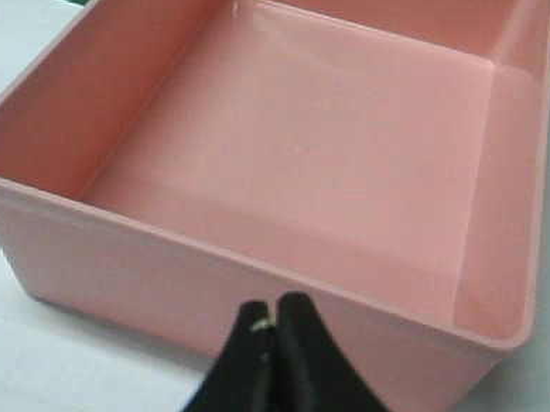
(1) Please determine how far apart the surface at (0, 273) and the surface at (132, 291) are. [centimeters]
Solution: ~9.4 cm
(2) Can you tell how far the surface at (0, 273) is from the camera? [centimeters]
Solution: About 36.7 cm from the camera.
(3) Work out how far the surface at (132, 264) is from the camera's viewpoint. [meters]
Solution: 0.295 m, roughly.
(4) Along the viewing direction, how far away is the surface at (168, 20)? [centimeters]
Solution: Around 44.9 cm.
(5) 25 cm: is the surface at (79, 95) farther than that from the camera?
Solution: yes
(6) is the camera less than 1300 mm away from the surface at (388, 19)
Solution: yes
